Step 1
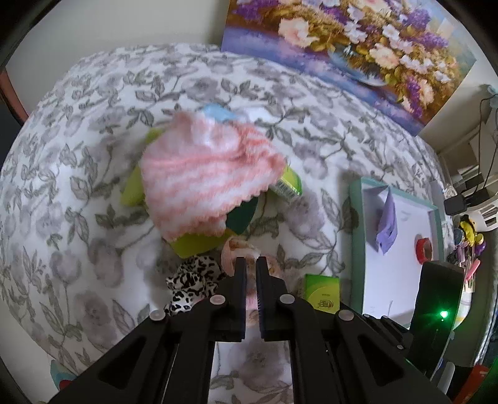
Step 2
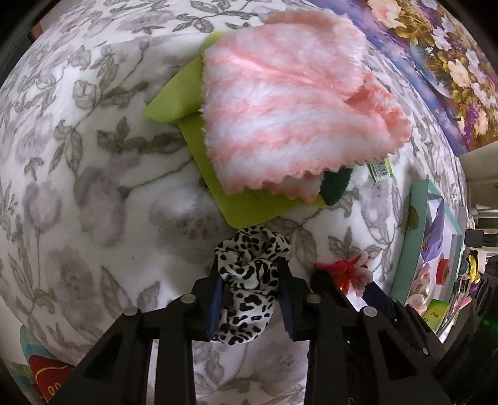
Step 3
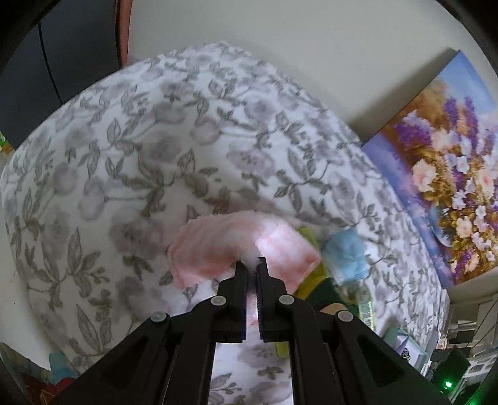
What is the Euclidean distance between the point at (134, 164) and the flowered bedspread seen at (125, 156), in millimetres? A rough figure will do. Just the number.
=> 21
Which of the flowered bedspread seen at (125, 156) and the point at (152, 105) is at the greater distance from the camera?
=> point at (152, 105)
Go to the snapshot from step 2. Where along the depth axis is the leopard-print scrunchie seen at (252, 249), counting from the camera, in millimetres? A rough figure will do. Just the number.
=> 119
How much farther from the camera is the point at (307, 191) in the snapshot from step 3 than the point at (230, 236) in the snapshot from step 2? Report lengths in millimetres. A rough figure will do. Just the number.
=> 151
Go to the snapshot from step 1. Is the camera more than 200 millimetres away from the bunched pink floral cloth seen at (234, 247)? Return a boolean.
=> false
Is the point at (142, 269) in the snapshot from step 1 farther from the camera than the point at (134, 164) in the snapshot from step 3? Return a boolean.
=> false
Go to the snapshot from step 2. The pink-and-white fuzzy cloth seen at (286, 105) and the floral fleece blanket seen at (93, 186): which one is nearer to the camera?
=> pink-and-white fuzzy cloth
